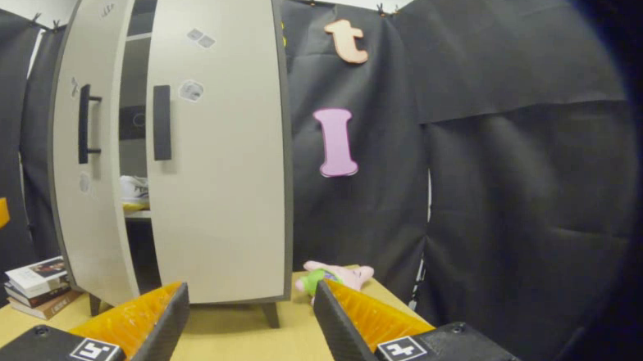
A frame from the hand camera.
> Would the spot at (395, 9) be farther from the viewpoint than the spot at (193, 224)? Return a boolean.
true
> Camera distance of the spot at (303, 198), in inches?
42.0
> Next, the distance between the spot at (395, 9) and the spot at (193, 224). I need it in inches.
62.3
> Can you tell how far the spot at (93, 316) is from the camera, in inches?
14.6
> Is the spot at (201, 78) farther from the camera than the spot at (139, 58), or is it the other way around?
spot at (139, 58)
